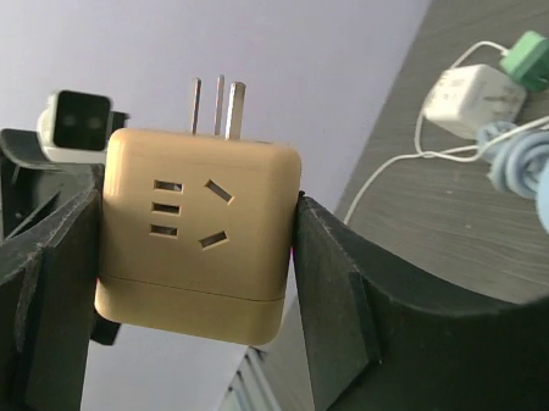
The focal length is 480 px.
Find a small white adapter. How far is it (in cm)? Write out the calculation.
Location: (471, 96)
Opposite edges: (436, 82), (513, 120)
Size in pixels = sqrt((513 - 436)**2 + (120 - 82)**2) = 86 px
Actual size ~ 7.7 cm
Distance = focal length * actual size / size in pixels = 480 * 7.7 / 86 = 43.0 cm
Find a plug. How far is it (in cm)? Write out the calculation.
Location: (198, 210)
Opposite edges: (104, 193), (293, 219)
Size in pixels = sqrt((293 - 104)**2 + (219 - 193)**2) = 191 px
Actual size ~ 5.3 cm
Distance = focal length * actual size / size in pixels = 480 * 5.3 / 191 = 13.3 cm
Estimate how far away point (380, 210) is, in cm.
59.2
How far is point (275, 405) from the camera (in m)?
0.616
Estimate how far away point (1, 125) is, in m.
0.707
